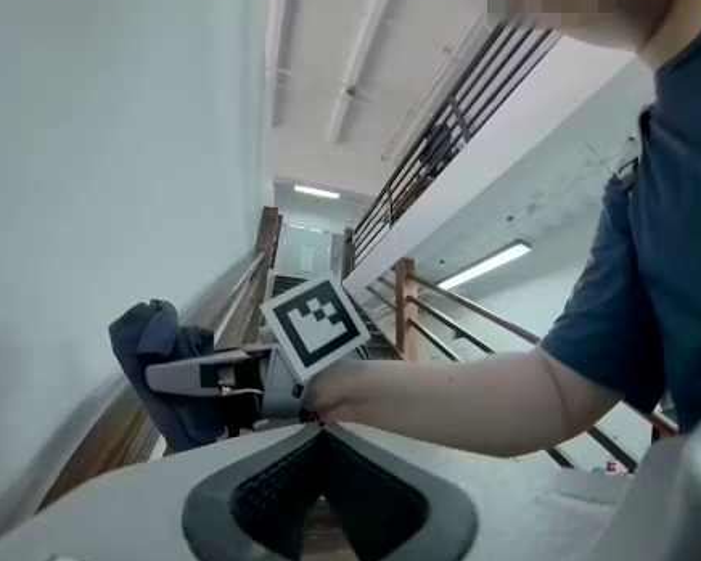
(1) Pixel column 455, row 429 closer than the cloth at column 143, row 341? True or false?
Solution: false
(2) Depth estimate for pixel column 496, row 320, please. Report lengths in centimeters. Digits only.
Solution: 127.7
(3) Depth estimate for pixel column 193, row 253, please. Report lengths in centimeters. Digits only.
Solution: 55.0
(4) Between the cloth at column 143, row 341 and pixel column 193, row 253, what's the distance? Report lengths in centimeters. Digits only.
Solution: 47.6
(5) Does pixel column 391, row 243 appear closer to the camera than pixel column 161, row 110 in this picture? True or false?
Solution: false
(6) Depth order question: does pixel column 307, row 185 come after pixel column 179, row 185 going away from the camera? True or false?
Solution: true
